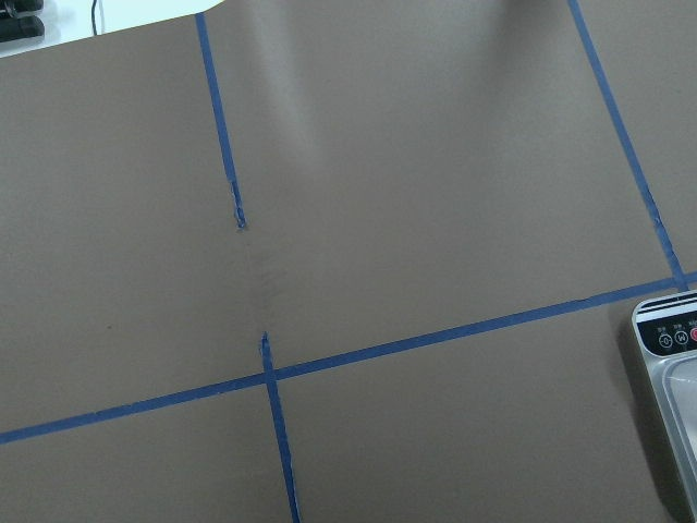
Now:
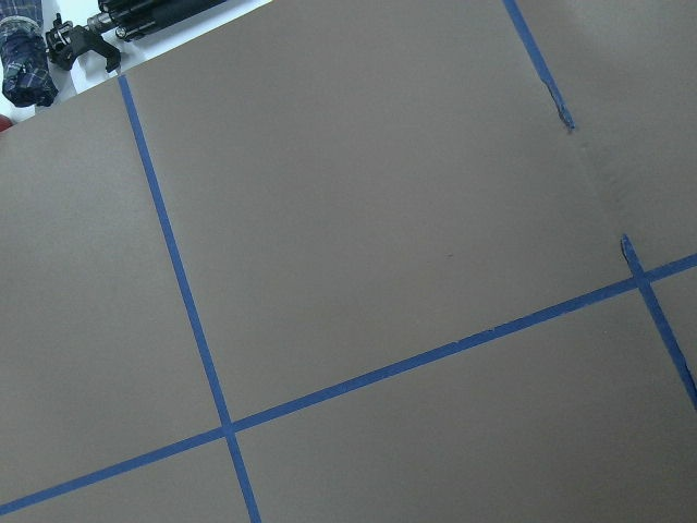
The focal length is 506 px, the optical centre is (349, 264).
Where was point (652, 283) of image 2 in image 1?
[278, 381]
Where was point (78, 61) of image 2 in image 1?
out of view
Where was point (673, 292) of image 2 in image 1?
[294, 392]
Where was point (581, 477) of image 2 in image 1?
out of view
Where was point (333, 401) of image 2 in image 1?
out of view
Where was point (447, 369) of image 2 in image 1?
[78, 439]
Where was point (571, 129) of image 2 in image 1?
[241, 228]
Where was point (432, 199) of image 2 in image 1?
[106, 271]
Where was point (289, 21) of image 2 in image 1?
[19, 78]
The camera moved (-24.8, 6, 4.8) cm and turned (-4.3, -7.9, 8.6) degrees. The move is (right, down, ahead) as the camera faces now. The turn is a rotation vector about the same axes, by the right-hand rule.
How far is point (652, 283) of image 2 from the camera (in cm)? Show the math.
Same point in image 1: (278, 381)
Lens distortion: small
With the camera's turn undone = (278, 381) rotated by (4.3, 7.9, -8.6) degrees = (364, 345)
Shift in x = 364 - 652 = -288 px
Pixels from centre = 364 - 349 = 15 px
Depth = (focal length * move right - pixels from centre * move ahead) / shift = (506 * (-24.8) - 15 * 4.8) / (-288) = (-12548.8 - 72) / (-288) = -12620.8 / (-288) = 43.8 cm
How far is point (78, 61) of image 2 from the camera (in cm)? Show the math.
Same point in image 1: out of view, so can't triangulate
Depth by eye ~ 67.6 cm
